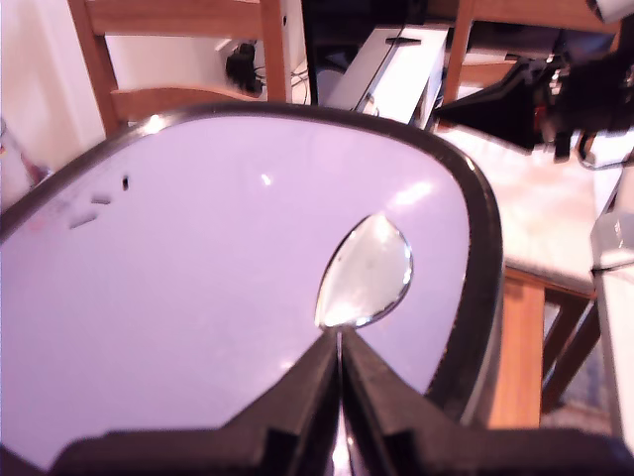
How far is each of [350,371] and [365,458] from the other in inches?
0.75

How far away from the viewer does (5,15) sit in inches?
22.76

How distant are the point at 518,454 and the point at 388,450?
0.078 feet

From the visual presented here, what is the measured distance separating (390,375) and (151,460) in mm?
57

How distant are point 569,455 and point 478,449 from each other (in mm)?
10

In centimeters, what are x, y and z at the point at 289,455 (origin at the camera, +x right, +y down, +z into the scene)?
(-0.5, 3.4, 6.9)

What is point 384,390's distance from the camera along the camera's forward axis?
0.302 ft

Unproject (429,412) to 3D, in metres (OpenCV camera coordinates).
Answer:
(0.020, 0.033, 0.084)

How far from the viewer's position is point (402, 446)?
0.06 m

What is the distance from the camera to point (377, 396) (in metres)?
0.09

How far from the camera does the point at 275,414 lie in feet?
0.28

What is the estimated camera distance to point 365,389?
0.09m

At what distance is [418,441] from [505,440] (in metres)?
0.01

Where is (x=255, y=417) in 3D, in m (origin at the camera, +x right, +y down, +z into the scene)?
(-0.012, 0.033, 0.083)

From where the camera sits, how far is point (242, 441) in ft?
0.18

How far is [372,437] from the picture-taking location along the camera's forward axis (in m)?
0.08

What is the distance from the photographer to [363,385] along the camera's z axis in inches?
3.75

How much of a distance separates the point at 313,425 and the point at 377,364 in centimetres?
2.4
